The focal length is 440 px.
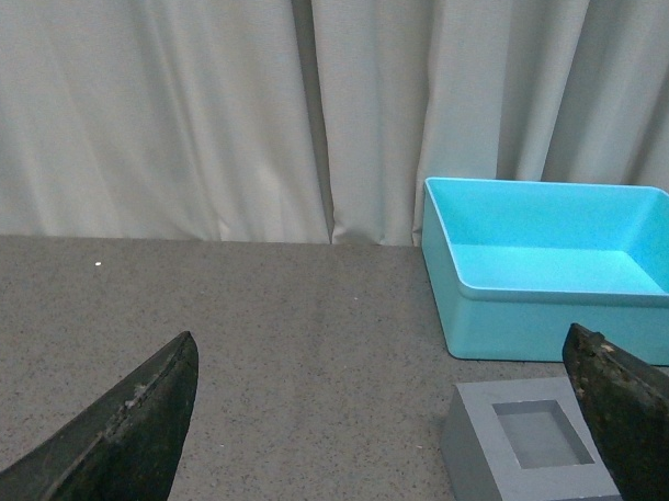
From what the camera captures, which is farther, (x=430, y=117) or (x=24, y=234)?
(x=24, y=234)

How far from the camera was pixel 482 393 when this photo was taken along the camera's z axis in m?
0.32

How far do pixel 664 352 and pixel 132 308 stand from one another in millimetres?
576

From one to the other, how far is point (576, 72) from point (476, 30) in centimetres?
15.4

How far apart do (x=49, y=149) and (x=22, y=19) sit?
15.1cm

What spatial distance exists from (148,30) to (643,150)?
66.7 cm

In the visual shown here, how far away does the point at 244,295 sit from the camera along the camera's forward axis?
1.754 ft

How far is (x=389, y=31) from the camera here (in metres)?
0.50

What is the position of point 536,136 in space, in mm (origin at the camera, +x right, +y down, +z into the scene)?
(258, -145, 559)

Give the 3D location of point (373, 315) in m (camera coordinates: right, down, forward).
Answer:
(0.045, 0.076, 0.510)

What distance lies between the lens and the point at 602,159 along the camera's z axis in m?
0.59

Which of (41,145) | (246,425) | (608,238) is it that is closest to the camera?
(246,425)

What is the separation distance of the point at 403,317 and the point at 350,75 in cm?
28.5

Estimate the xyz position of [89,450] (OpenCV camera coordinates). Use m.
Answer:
(-0.036, 0.029, 0.063)

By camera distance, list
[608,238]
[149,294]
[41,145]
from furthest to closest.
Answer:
[608,238]
[41,145]
[149,294]

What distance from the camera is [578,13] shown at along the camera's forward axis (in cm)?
48.1

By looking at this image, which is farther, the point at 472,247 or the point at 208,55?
the point at 472,247

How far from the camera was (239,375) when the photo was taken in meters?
0.43

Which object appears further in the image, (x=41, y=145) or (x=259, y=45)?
(x=41, y=145)

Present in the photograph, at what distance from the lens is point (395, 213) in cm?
62.8

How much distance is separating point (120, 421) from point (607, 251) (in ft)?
2.37

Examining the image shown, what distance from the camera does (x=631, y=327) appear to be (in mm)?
414

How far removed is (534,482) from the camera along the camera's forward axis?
26.1cm
